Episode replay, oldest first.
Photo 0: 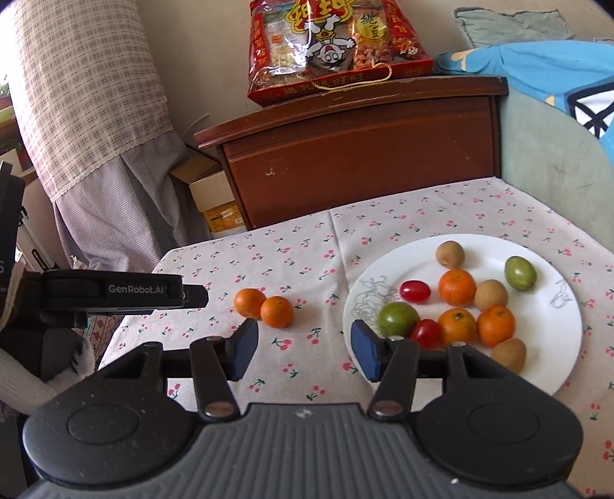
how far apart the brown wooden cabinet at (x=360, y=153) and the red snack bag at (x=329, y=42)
28.1 centimetres
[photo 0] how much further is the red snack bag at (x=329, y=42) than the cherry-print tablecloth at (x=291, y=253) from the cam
9.3 centimetres
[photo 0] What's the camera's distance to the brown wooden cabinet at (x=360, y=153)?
39.5 centimetres
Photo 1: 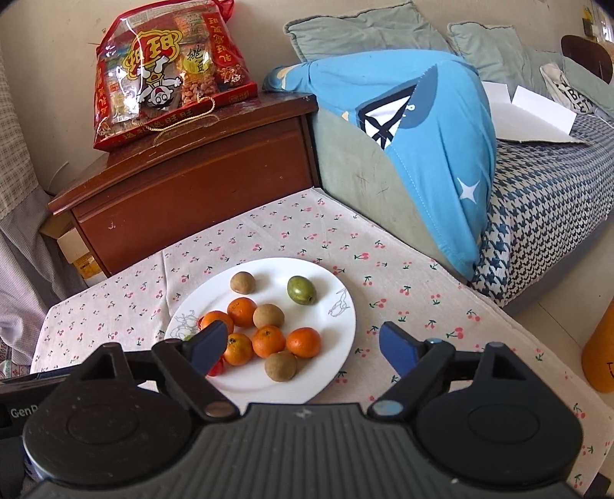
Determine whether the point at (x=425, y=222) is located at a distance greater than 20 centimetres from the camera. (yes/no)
yes
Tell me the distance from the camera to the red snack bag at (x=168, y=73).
45.9 centimetres
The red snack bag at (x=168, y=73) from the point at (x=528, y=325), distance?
96.8 centimetres
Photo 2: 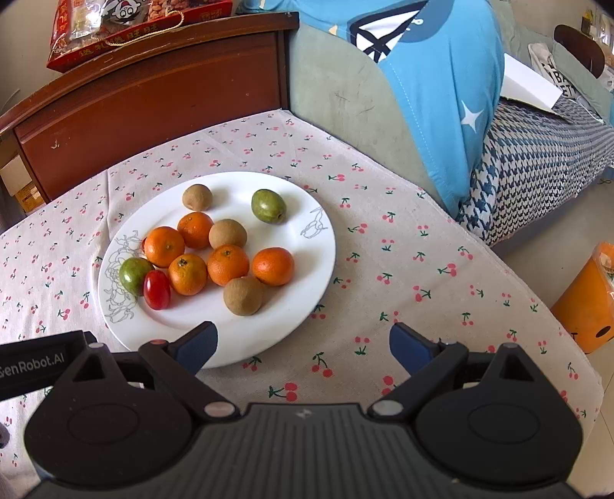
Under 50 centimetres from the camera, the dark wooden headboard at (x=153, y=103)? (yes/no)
yes
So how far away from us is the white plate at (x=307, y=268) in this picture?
20.9 centimetres
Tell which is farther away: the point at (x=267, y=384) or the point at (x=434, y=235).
the point at (x=434, y=235)
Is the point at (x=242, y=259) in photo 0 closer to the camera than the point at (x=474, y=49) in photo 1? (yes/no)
yes
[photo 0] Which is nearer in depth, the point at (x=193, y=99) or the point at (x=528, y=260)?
the point at (x=528, y=260)
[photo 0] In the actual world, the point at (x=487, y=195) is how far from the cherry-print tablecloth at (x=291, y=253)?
29.3 centimetres
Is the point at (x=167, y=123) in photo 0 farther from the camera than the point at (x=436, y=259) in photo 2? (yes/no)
yes
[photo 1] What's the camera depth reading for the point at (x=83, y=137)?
60.8 centimetres
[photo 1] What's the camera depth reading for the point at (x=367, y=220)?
39.1 centimetres
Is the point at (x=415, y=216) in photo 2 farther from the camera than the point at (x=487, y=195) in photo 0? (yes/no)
no
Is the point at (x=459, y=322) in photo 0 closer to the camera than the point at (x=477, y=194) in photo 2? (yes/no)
yes
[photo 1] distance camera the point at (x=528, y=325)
49.5 centimetres
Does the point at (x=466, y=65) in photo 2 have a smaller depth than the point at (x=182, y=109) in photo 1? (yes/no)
yes
